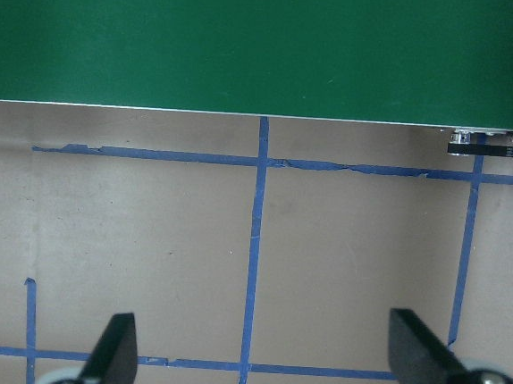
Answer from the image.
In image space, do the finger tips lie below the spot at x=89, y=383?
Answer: No.
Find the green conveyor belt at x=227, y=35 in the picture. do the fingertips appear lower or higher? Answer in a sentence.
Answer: The fingertips are lower in the picture.
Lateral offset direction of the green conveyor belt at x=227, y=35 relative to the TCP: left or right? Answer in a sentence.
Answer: With respect to the fingers, the green conveyor belt at x=227, y=35 is located on the left.
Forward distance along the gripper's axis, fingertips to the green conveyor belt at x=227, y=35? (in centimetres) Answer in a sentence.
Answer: Counting only the direction the gripper points, the green conveyor belt at x=227, y=35 is ahead of the jaw tips by 22.6 centimetres.
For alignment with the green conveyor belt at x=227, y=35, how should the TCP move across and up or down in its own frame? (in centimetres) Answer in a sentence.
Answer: In the end effector's frame, pointing the fingers straight at the green conveyor belt at x=227, y=35 calls for a shift of 1.4 centimetres left and 15.3 centimetres up.
